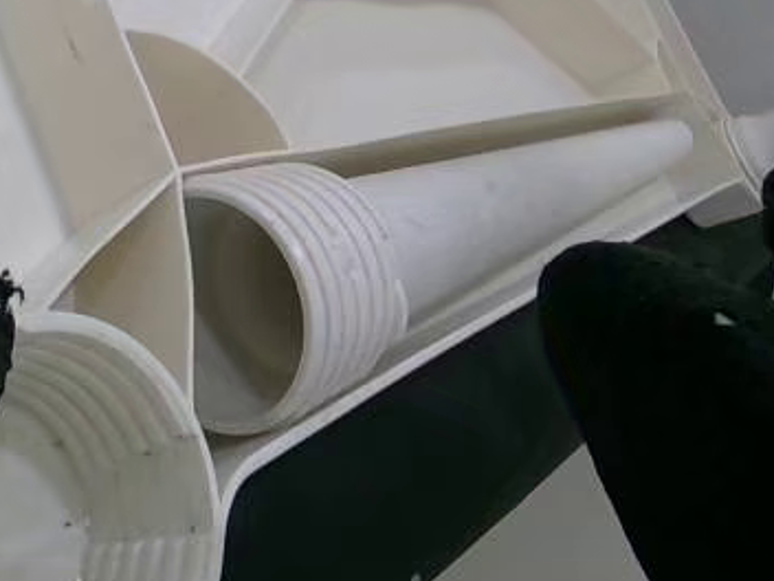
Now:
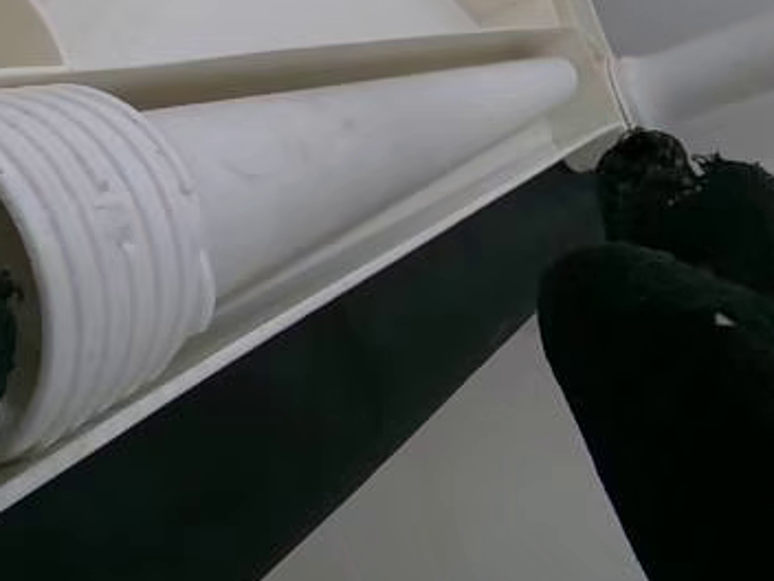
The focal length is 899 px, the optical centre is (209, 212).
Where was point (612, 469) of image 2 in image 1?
on the gripper
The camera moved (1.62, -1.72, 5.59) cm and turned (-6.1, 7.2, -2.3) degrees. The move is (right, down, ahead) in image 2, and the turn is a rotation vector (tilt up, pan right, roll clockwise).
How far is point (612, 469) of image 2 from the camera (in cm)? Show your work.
Same point in image 1: it moves with the camera, so can't triangulate
Depth by eye ≈ 8.6 cm
